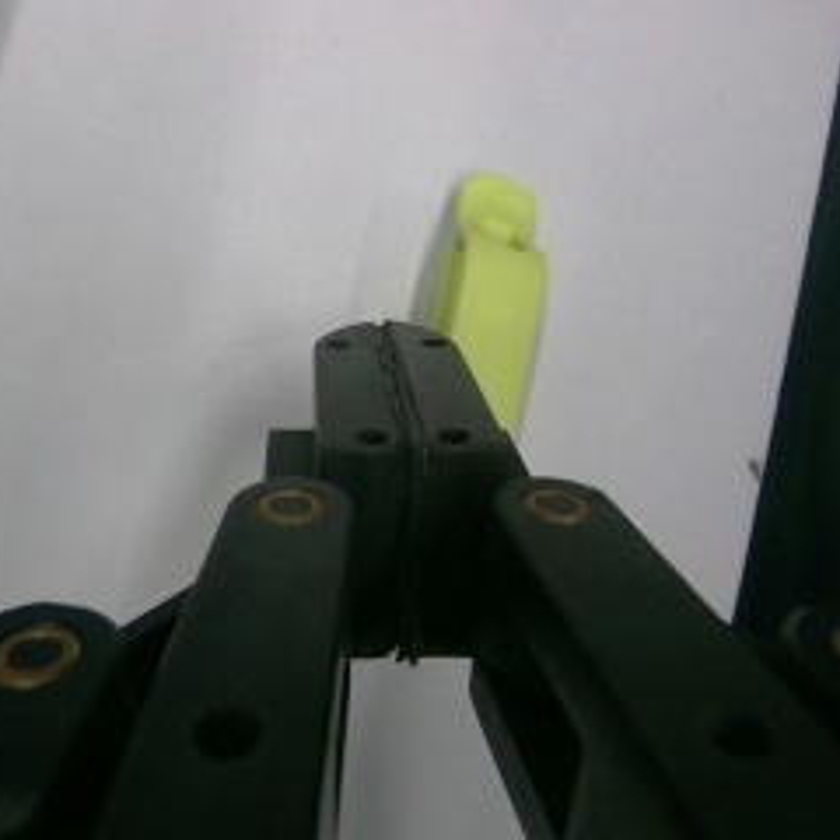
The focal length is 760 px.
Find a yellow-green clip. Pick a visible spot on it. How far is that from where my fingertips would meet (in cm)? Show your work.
Where the fingertips would meet: pixel (359, 387), depth ≈ 10.8 cm
Yellow-green clip: pixel (491, 285), depth ≈ 11.3 cm
Ahead = object depth − fingertip depth = 11.3 − 10.8 = 0.5 cm
Right of the fingertips ≈ 2.0 cm
Down from the fingertips ≈ -1.5 cm
Distance = √(ahead² + right² + down²) = √(0.5² + 2.0² + (-1.5)²) = 2.5 cm
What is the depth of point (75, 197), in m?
0.114
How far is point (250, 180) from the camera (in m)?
0.118
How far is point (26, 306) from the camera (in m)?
0.112
